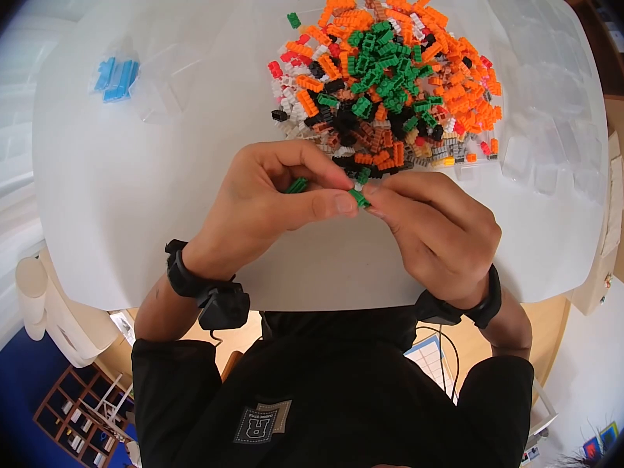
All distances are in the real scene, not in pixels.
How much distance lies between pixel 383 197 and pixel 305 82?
10.1cm

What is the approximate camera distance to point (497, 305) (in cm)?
17.1

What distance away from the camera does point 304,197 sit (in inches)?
6.03

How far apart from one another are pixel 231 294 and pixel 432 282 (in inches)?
6.21

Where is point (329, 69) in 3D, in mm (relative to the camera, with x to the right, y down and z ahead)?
(13, -120, 144)

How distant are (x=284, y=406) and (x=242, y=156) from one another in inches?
10.08

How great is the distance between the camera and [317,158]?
0.155 metres

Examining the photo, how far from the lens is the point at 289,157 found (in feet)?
0.517

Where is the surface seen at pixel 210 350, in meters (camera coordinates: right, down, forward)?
(-0.146, 0.169, 0.293)

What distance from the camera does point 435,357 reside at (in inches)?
47.40

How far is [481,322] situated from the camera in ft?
0.567

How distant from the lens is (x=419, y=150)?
0.187m

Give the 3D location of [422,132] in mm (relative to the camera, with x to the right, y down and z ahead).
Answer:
(92, -84, 170)

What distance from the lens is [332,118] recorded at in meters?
0.165

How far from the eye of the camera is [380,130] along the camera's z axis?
170mm

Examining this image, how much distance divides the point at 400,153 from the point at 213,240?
16.3 centimetres
